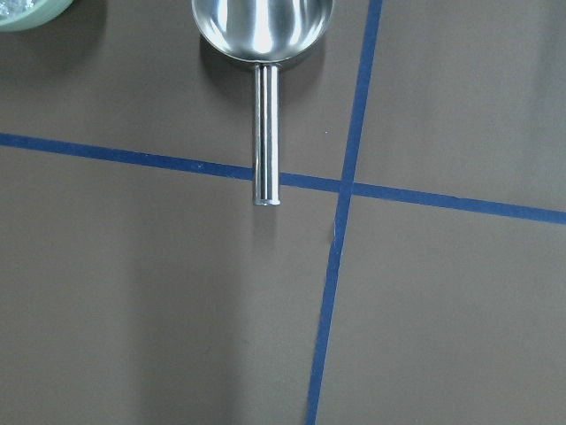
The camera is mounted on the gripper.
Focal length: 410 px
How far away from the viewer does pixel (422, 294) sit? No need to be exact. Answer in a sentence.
Pixel (422, 294) has a depth from the camera of 332 millimetres.

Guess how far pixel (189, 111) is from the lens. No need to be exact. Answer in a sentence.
From the lens, pixel (189, 111) is about 321 millimetres away.

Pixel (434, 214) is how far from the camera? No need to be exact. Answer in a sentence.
Pixel (434, 214) appears at a camera distance of 327 millimetres.

